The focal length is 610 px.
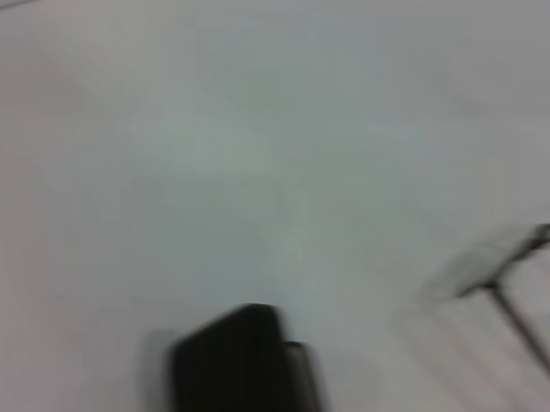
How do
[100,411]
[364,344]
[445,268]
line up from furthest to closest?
[445,268]
[364,344]
[100,411]

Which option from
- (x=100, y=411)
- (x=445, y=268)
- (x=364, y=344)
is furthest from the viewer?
(x=445, y=268)

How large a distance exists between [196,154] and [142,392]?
0.153 metres

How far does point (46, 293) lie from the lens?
0.303 metres

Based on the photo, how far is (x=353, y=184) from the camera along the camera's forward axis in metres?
0.429

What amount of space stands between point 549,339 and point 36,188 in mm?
340

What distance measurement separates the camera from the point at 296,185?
1.336ft

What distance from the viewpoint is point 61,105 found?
0.365 m

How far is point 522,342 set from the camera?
0.411 meters

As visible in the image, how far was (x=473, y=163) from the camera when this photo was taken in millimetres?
494

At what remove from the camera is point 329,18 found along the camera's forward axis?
52.1 cm

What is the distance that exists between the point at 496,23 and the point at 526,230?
0.251 meters

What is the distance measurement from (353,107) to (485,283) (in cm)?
16.1

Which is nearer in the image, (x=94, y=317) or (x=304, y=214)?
(x=94, y=317)

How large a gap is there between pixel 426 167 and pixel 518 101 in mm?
156

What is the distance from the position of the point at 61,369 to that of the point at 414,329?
0.685ft

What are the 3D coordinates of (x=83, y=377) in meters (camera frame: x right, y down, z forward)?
(-0.091, 0.081, 0.290)

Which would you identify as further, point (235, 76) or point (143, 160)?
point (235, 76)

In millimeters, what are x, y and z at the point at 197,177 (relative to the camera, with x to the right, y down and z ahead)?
(-48, -17, 378)

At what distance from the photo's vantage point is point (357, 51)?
0.512 metres

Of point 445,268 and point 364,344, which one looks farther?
point 445,268

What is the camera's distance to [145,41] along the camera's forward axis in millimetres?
421

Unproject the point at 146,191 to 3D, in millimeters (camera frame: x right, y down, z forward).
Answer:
(-75, -8, 357)
